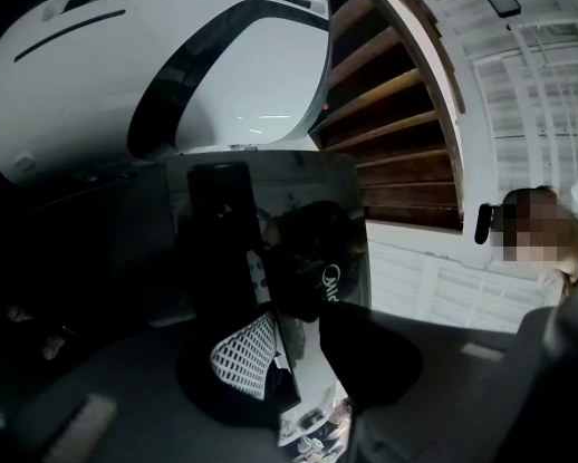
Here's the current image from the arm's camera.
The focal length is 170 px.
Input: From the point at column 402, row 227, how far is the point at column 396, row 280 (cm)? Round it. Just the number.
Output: 94
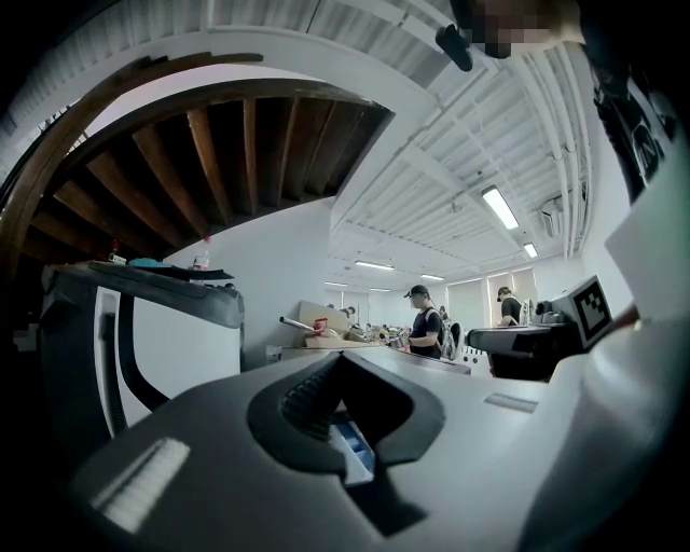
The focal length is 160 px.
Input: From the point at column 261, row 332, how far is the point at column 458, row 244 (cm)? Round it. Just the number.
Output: 437
